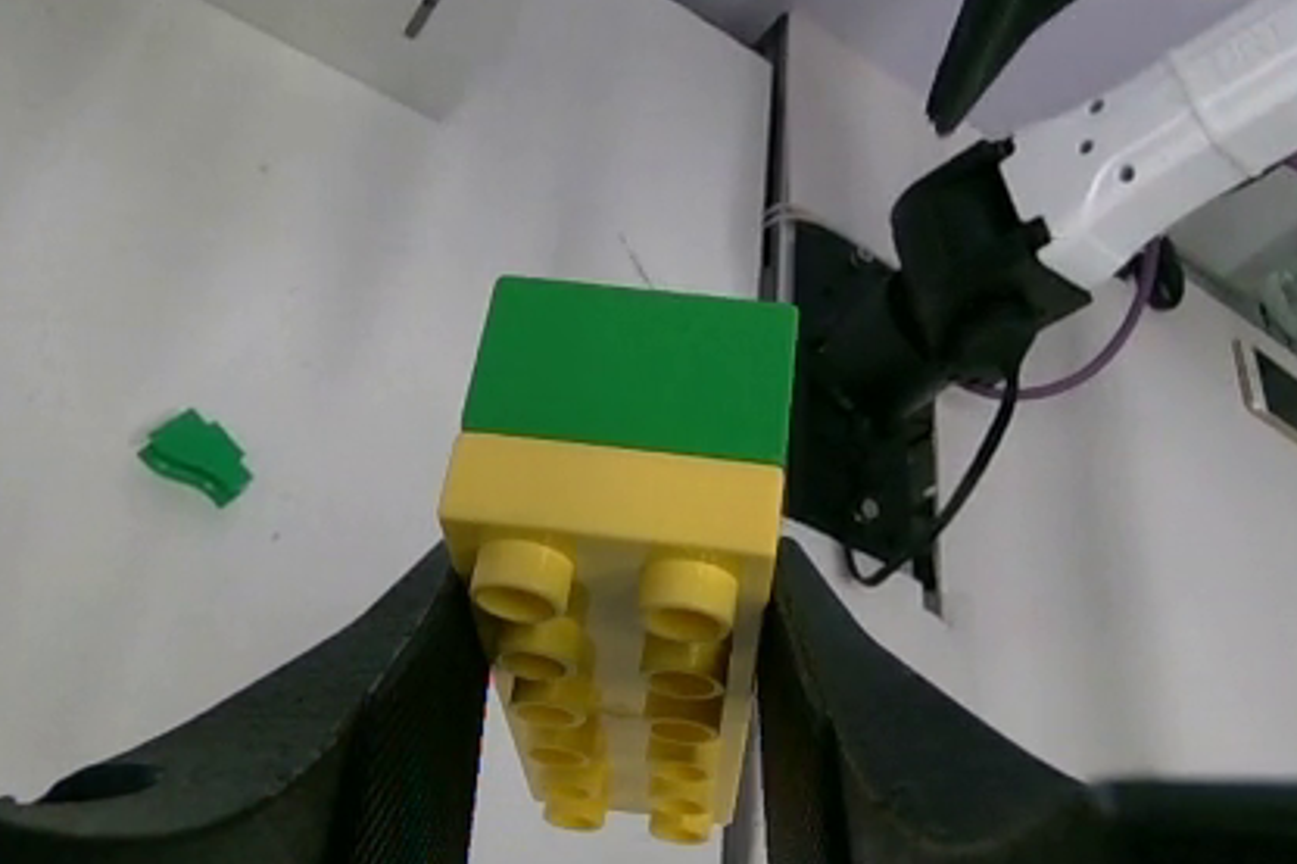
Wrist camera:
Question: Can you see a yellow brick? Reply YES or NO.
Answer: YES

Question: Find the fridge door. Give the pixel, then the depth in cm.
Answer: This photo doesn't show any fridge door.

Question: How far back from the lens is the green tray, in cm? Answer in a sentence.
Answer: I don't see any green tray in this image.

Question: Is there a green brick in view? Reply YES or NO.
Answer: YES

